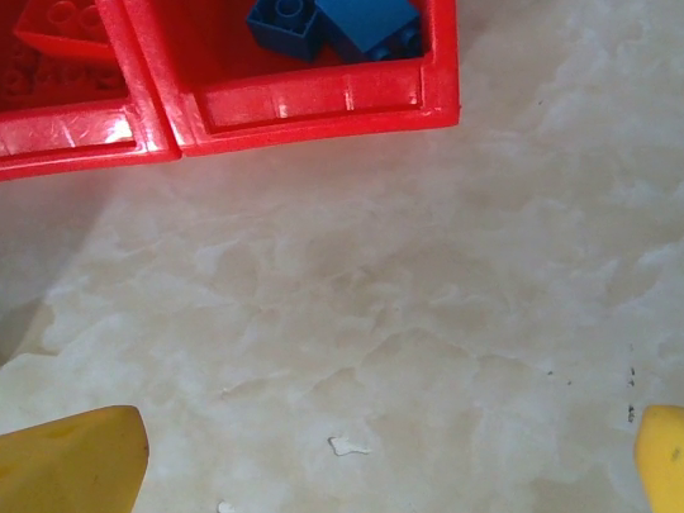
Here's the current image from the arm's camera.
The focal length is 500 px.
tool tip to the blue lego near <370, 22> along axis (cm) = 17.0
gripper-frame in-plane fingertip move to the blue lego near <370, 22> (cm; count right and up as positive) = (-0.8, 6.5)
